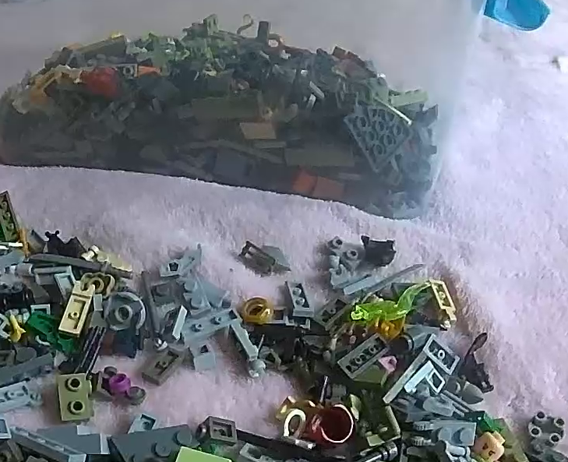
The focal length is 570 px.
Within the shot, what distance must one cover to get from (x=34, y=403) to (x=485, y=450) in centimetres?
15.6

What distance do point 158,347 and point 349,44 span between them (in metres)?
0.15

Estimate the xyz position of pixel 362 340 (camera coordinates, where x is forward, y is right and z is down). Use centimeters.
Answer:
(21.2, 3.0, 4.0)

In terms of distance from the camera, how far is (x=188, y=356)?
205mm

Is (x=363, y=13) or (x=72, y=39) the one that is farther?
(x=72, y=39)

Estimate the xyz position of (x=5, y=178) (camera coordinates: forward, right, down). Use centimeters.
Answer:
(29.0, -14.8, -3.4)

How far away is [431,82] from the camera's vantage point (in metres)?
0.24

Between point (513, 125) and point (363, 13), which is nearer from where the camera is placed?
point (363, 13)

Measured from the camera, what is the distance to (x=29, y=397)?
180 millimetres

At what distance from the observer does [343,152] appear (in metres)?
0.27

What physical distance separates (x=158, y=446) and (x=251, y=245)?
0.10 meters

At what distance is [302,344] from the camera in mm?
211

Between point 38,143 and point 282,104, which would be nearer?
point 282,104

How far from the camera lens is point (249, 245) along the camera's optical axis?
24.7cm

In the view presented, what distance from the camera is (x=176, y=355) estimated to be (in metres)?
0.20

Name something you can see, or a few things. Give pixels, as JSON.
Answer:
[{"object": "clear plastic bin", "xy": [453, 40]}]

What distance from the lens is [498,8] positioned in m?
0.25
